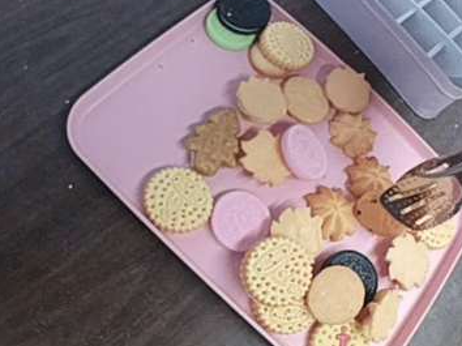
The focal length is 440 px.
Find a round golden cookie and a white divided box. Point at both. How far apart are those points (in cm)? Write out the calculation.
Round golden cookie: pixel (176, 193), depth ≈ 30.2 cm
White divided box: pixel (423, 9), depth ≈ 38.6 cm
Gap across the image ≈ 29.6 cm
Depth gap = 38.6 - 30.2 = 8.4 cm
Total distance = sqrt(gap across the image^2 + depth gap^2) = sqrt(29.6^2 + 8.4^2) = 30.8 cm
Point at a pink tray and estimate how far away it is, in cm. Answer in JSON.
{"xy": [131, 124], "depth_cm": 32.3}
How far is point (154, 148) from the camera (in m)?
0.321
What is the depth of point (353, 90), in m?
0.353
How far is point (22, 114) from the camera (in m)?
0.312
